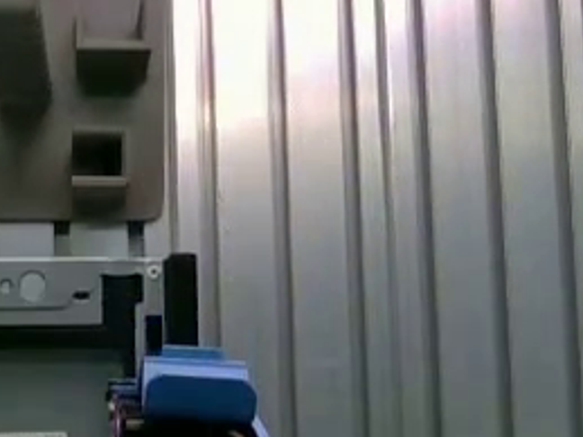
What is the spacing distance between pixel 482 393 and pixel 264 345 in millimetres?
122

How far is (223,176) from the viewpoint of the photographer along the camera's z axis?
0.492m

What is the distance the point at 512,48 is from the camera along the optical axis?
0.541m

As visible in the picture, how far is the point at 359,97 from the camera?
51.6cm

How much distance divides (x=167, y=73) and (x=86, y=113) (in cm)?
5.2

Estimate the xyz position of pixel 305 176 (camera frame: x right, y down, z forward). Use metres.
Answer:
(0.006, -0.022, 0.502)

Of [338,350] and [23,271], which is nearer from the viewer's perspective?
[23,271]

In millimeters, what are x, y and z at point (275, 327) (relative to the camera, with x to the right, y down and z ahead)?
(-9, 59, 483)

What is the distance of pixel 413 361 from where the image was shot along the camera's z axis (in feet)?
1.627

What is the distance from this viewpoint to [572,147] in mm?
537

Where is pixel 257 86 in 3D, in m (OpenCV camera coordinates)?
(-0.020, -0.072, 0.505)

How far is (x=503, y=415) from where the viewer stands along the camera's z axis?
0.501 meters

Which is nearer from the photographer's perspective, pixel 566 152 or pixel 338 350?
pixel 338 350

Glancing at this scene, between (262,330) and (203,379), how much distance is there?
1.155 feet

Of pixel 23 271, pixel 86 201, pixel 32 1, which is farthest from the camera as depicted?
pixel 86 201

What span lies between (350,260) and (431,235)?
0.047 m

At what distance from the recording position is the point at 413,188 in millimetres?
513

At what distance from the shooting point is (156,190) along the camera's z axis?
47.7 centimetres

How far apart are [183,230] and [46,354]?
0.608 feet

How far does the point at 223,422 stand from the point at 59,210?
0.351m

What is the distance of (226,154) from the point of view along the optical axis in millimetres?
495

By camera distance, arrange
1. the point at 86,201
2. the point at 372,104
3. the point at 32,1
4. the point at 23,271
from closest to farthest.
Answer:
the point at 23,271
the point at 32,1
the point at 86,201
the point at 372,104

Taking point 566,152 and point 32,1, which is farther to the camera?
point 566,152
